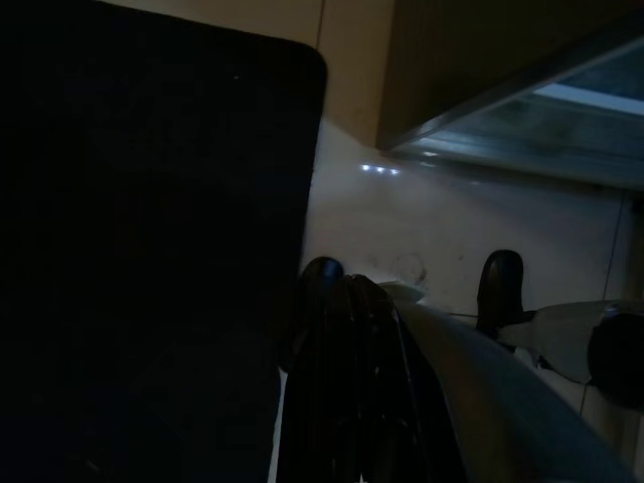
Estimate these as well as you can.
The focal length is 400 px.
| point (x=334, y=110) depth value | 58.7 cm |
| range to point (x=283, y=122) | 57.1 cm |
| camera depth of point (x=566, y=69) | 21.6 cm |
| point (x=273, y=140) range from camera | 57.2 cm |
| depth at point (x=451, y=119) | 34.7 cm |
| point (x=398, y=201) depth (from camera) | 61.1 cm |
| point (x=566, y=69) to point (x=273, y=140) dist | 41.3 cm |
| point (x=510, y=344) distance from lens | 62.0 cm |
